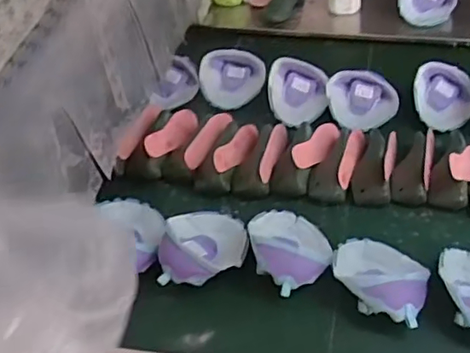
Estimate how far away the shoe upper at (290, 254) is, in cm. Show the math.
Opposite edges: (252, 218), (316, 280)
Physical span ≈ 13.6 cm
Span in the image = √((316 − 252)² + (280 − 218)²) = 89 px
Focal length ≈ 560 px
Depth = focal length × physical span / span in the image = 560 × 13.6 / 89 = 85.6 cm
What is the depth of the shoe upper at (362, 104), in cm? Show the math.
Opposite edges: (327, 97), (399, 98)
Physical span ≈ 14.0 cm
Span in the image = √((399 − 327)² + (98 − 97)²) = 72 px
Depth = focal length × physical span / span in the image = 560 × 14.0 / 72 = 108.9 cm
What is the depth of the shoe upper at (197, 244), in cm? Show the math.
Opposite edges: (158, 247), (248, 247)
Physical span ≈ 13.8 cm
Span in the image = 248 − 158 = 90 px
Depth = focal length × physical span / span in the image = 560 × 13.8 / 90 = 85.9 cm
